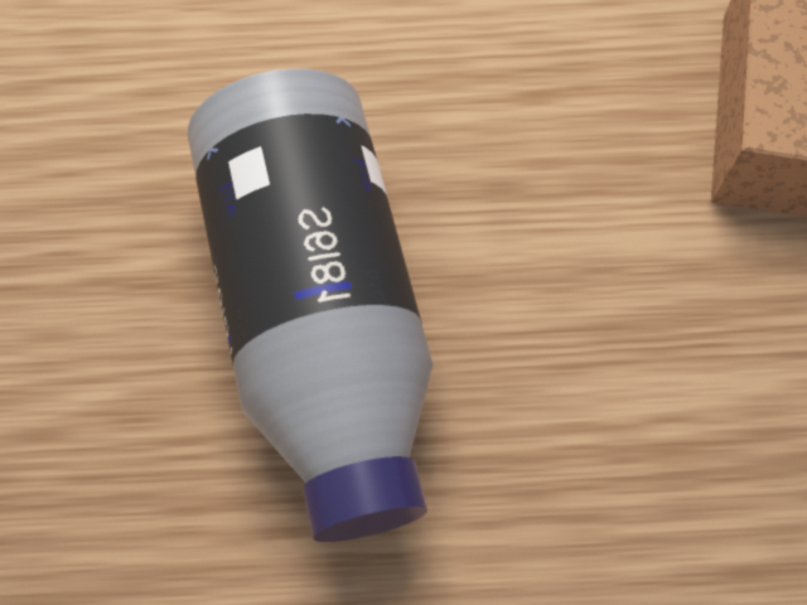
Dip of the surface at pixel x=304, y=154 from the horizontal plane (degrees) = 11
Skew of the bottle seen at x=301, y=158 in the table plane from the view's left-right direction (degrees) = 76
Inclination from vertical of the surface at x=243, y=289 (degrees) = 45
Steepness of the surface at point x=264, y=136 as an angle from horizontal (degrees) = 9
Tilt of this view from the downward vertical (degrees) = 22
